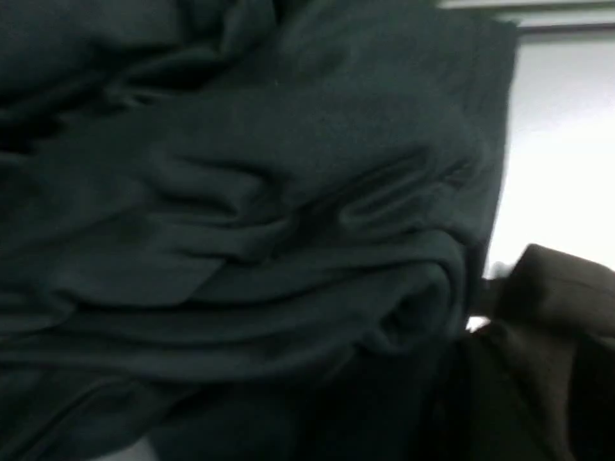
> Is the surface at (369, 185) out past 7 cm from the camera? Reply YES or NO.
YES.
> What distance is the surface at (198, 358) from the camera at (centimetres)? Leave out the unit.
13.6
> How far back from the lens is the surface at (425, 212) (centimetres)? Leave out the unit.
14.0
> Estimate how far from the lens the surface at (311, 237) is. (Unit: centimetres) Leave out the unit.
13.8
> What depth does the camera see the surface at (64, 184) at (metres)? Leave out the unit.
0.135
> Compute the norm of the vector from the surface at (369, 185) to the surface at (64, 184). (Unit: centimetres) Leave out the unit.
7.1
